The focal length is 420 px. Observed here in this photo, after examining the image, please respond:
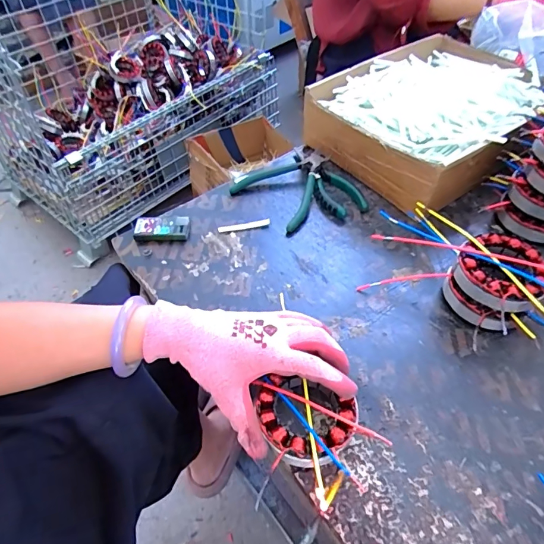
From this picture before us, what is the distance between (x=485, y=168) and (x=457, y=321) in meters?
0.227

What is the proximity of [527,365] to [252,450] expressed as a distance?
0.285 m

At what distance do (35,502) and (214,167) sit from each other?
35.92 inches

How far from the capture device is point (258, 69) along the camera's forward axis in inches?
52.54

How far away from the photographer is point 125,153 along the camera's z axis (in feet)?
3.728

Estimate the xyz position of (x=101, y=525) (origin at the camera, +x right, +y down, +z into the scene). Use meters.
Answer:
(-0.167, 0.248, 0.416)

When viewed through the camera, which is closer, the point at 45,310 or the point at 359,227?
the point at 45,310

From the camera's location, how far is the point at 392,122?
0.550m

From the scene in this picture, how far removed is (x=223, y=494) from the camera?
0.857 meters

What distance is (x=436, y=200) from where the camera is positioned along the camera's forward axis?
1.776 feet

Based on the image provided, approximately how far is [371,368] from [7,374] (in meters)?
0.328

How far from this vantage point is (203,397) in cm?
77.1

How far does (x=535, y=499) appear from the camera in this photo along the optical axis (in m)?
0.347

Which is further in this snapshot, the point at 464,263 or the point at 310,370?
the point at 464,263

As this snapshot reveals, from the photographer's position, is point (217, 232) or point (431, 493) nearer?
point (431, 493)

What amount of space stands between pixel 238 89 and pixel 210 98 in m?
0.117

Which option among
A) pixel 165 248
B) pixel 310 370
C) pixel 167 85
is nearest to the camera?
pixel 310 370

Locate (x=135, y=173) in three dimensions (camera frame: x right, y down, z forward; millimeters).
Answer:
(-390, -284, 1192)

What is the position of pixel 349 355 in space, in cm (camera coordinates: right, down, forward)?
(7.8, 8.4, 42.6)

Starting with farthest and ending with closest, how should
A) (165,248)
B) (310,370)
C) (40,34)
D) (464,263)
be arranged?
1. (40,34)
2. (165,248)
3. (464,263)
4. (310,370)

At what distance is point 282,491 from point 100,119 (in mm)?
1161

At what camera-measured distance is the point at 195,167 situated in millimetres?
1294

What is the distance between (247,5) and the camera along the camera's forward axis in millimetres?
1305
